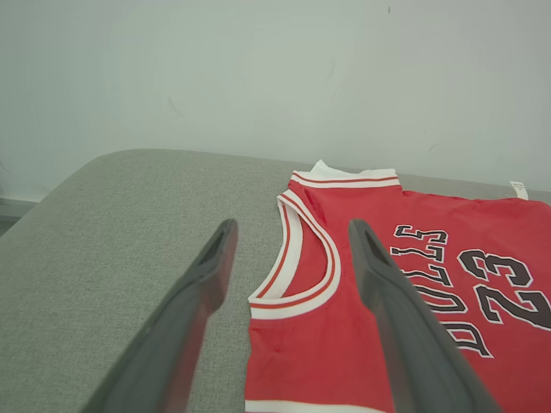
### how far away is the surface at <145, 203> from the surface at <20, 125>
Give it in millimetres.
around 527 millimetres

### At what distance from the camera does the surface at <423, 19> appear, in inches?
around 18 inches

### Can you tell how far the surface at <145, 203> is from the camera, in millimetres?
around 342 millimetres

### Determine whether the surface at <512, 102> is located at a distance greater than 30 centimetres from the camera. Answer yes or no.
yes

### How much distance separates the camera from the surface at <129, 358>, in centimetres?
around 6 centimetres

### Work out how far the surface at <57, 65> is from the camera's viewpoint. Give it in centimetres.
around 54 centimetres

